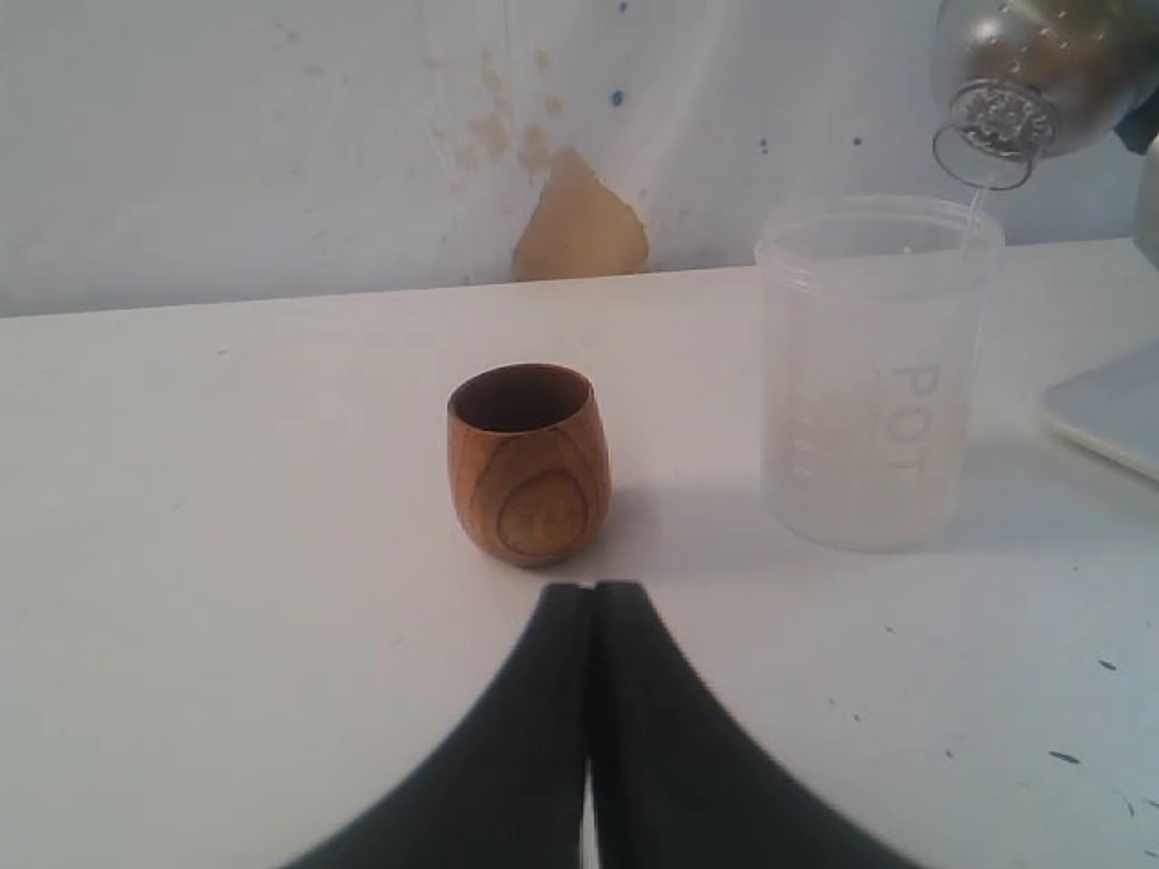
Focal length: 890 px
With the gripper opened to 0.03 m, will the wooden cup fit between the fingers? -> no
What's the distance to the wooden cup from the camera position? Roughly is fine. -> around 0.37 m
